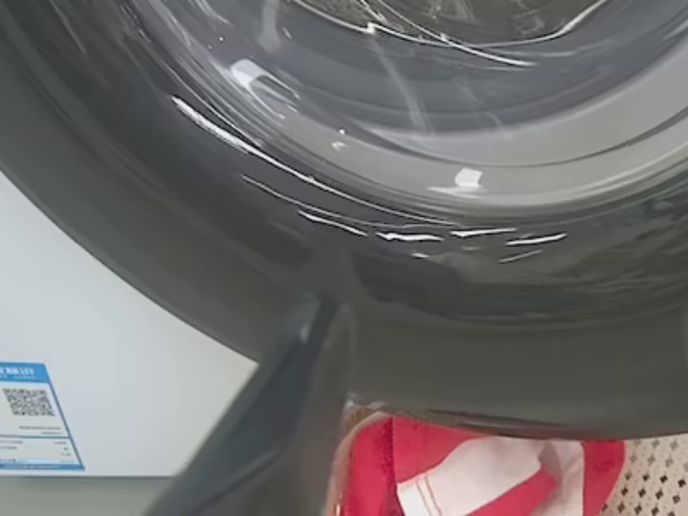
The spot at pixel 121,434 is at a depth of fifty-eight centimetres.
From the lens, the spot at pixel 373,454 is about forty-nine centimetres away.
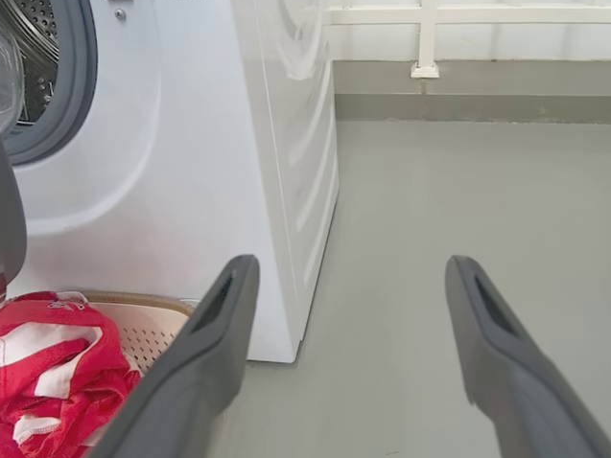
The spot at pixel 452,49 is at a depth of one hundred thirty-eight centimetres.
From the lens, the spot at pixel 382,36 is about one hundred thirty-four centimetres away.
